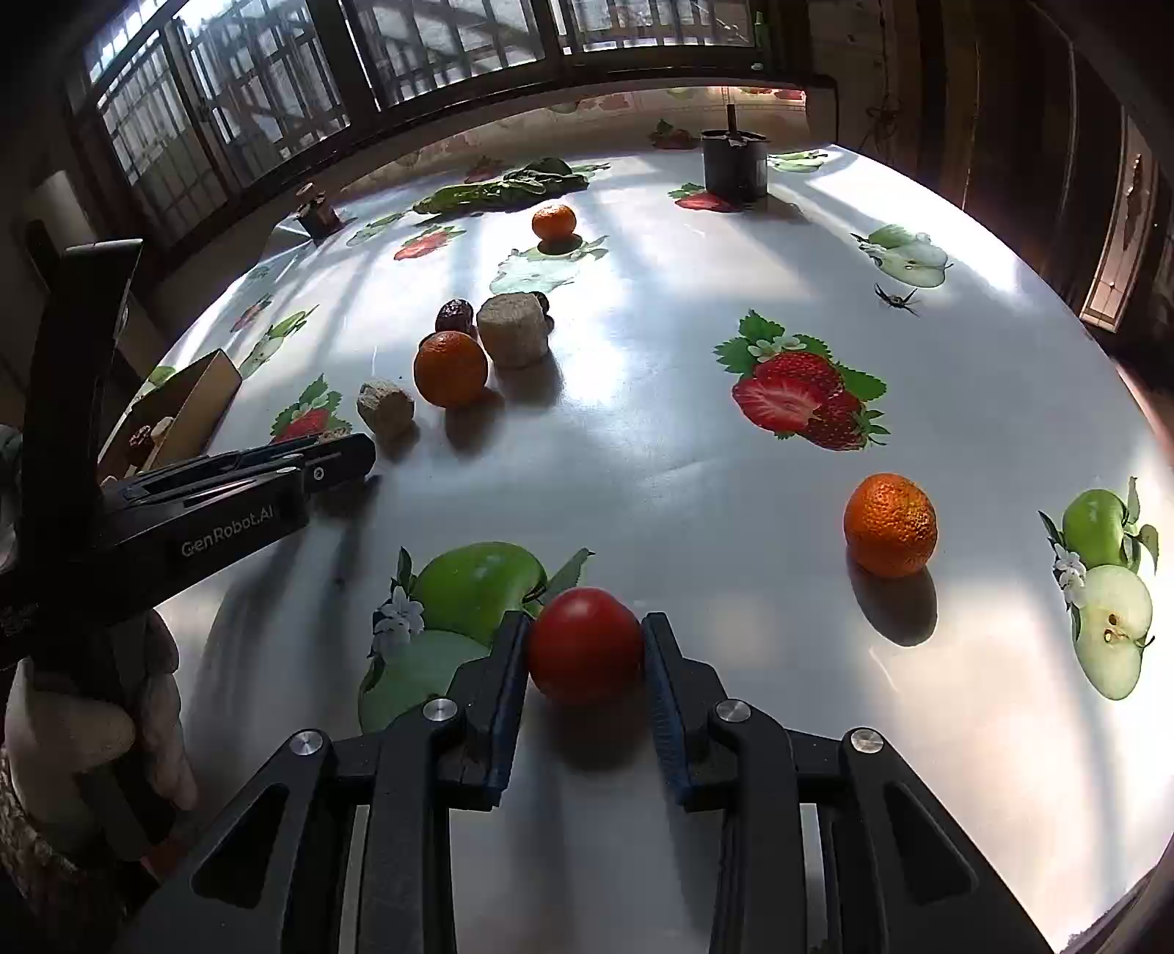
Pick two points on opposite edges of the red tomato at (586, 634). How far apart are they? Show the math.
Actual span: about 2.9 cm
Edge pixels: (586, 587), (586, 703)
Span in pixels = 703 - 587 = 116 px
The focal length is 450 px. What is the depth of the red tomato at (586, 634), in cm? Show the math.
Depth = focal length * actual span / span in pixels = 450 * 2.9 / 116 = 11.2 cm
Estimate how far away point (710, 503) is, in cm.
14.8
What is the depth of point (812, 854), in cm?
8.1
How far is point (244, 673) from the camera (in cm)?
14.3
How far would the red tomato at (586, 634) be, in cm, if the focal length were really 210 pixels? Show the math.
Depth = focal length * actual span / span in pixels = 210 * 2.9 / 116 = 5.2 cm
